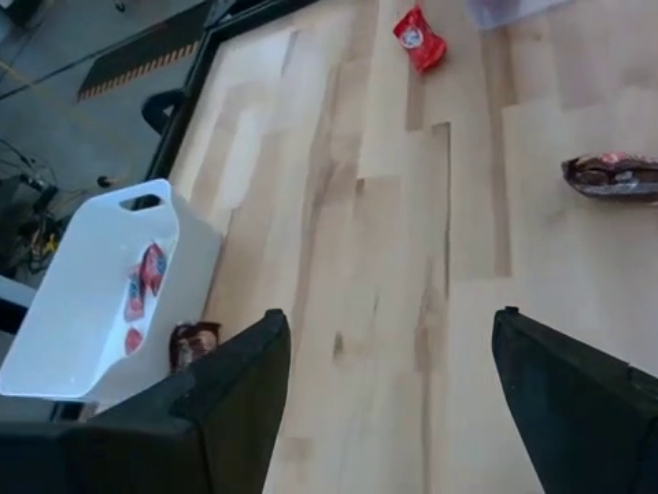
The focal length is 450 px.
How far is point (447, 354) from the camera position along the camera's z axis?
0.287 meters

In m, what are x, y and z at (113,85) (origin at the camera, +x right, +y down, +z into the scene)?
(-1.591, -1.190, 3.363)

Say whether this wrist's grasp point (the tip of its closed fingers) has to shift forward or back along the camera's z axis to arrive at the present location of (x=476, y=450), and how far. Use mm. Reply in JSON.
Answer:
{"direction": "forward", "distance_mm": 143}

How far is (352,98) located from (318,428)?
12.77 inches

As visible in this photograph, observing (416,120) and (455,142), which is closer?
(455,142)

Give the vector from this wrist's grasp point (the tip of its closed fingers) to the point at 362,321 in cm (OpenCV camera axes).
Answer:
(0.9, 3.6, 22.2)

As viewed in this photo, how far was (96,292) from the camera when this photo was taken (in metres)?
0.463

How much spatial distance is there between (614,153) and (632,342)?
0.442 feet

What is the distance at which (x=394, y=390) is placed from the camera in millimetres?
293

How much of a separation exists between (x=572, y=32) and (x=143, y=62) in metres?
3.518

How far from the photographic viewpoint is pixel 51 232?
2722 mm

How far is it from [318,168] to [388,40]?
6.74 inches

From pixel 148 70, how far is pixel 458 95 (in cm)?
328.8

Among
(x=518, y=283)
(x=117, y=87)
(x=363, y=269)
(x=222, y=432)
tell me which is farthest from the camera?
(x=117, y=87)

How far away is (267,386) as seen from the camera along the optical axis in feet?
0.288

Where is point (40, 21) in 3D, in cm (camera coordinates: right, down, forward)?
(-333.1, -260.9, 530.5)

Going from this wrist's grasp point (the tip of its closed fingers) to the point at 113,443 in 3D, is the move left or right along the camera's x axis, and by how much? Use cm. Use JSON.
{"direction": "left", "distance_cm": 3.7}

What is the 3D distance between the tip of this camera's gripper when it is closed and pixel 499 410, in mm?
186

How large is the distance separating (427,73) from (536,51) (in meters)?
0.099

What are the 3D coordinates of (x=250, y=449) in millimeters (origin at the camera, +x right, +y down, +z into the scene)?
(-14, 36, 79)

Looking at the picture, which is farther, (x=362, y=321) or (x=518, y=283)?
(x=362, y=321)

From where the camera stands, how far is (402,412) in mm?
284

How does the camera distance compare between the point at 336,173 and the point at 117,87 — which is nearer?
the point at 336,173

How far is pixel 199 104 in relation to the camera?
2.044ft

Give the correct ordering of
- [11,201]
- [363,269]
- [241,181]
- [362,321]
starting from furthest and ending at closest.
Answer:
1. [11,201]
2. [241,181]
3. [363,269]
4. [362,321]

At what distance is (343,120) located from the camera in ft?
1.493

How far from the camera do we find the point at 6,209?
9.826 feet
